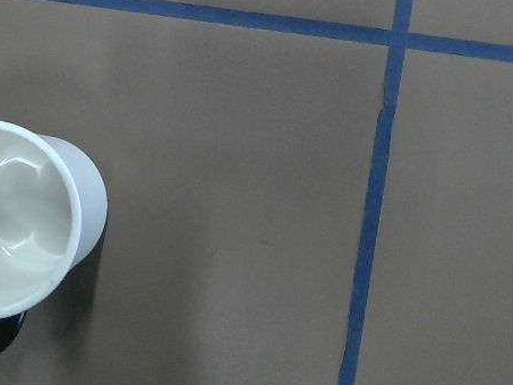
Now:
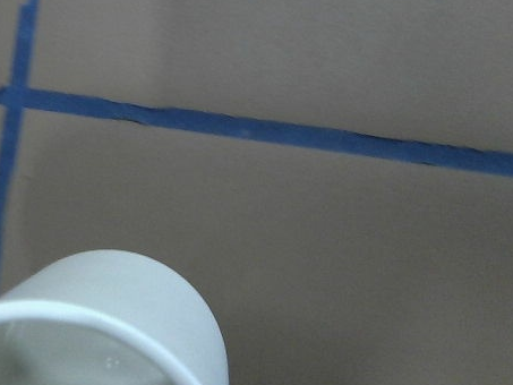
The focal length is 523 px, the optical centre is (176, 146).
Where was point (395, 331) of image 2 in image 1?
[49, 113]
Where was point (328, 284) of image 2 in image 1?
[8, 84]
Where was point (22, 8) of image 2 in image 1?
out of view
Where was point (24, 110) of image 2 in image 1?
out of view
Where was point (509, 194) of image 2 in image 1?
[121, 21]
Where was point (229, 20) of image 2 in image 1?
out of view
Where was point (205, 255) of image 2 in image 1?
out of view
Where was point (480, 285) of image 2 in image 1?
[102, 81]
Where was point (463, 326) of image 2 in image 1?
[91, 108]
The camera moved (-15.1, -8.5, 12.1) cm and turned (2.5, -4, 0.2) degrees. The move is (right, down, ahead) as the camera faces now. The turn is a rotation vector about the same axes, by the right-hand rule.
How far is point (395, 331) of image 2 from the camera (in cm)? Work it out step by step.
Same point in image 1: (49, 113)
Lens distortion: small
With the camera's turn undone = (49, 113) rotated by (-2.5, 4, -0.2) degrees = (87, 137)
Parallax in x = 87 - 395 = -308 px
Pixels from centre = 87 - 176 = -89 px
Depth = (focal length * move right - pixels from centre * move ahead) / parallax = (523 * (-15.1) - (-89) * 12.1) / (-308) = (-7897.3 - (-1076.9)) / (-308) = -6820.4 / (-308) = 22.1 cm
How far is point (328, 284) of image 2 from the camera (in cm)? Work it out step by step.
Same point in image 1: (8, 84)
Lens distortion: small
With the camera's turn undone = (8, 84) rotated by (-2.5, 4, -0.2) degrees = (48, 109)
Parallax in x = 48 - 328 = -280 px
Pixels from centre = 48 - 176 = -128 px
Depth = (focal length * move right - pixels from centre * move ahead) / parallax = (523 * (-15.1) - (-128) * 12.1) / (-280) = (-7897.3 - (-1548.8)) / (-280) = -6348.5 / (-280) = 22.7 cm
